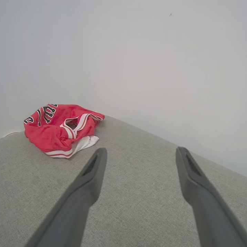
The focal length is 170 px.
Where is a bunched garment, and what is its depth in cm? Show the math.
Pixel: (60, 129)
Opposite edges: (24, 130), (94, 132)
Span in the image = sqrt((94 - 24)**2 + (132 - 130)**2) = 70 px
Physical span ~ 16.7 cm
Depth = focal length * physical span / span in the image = 170 * 16.7 / 70 = 40.6 cm
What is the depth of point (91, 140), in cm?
44.5
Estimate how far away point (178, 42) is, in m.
0.520
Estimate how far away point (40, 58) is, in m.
0.851
